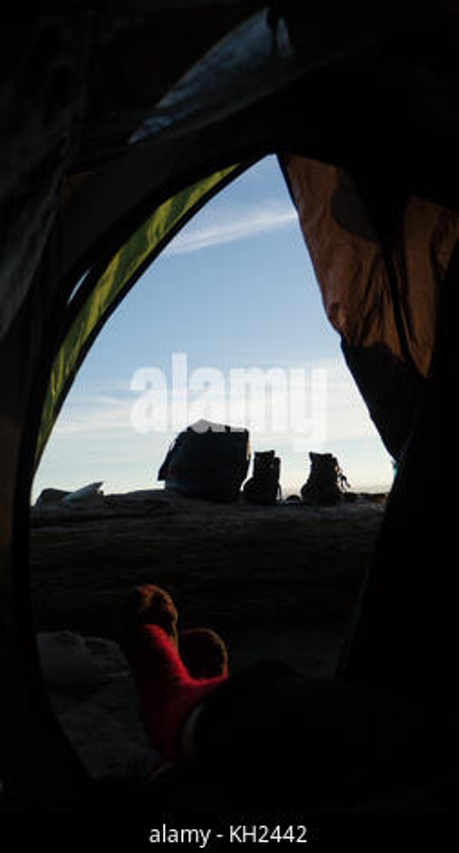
In this photo, of the red sock @ column 166, row 686 and the black backpack, the more distant one is the black backpack.
The estimated distance from the red sock @ column 166, row 686 to the black backpack @ column 207, row 461 is 5.3 feet.
The black backpack is approximately 1.1 feet in width.
